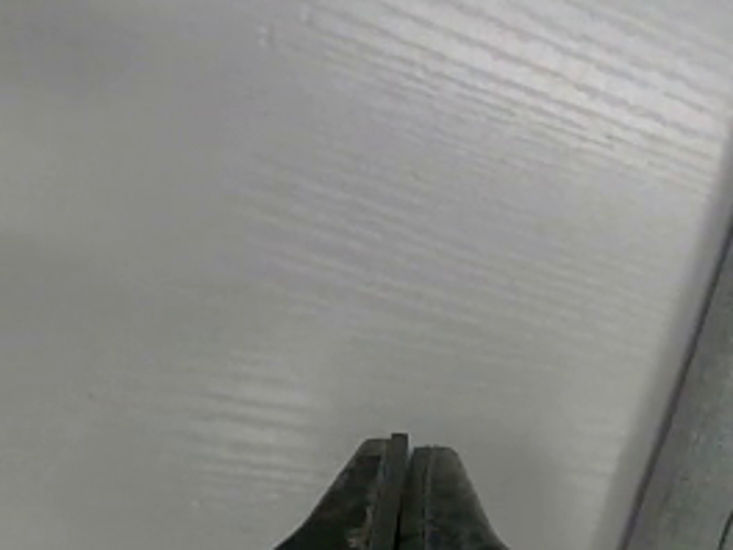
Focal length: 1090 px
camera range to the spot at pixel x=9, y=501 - 9 in
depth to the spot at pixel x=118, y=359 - 9 in
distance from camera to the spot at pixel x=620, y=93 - 10 in
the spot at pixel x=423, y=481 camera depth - 5 in
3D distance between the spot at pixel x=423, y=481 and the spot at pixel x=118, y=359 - 5 in
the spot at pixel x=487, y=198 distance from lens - 10 in
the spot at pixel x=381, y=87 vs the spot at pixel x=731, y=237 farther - the spot at pixel x=731, y=237
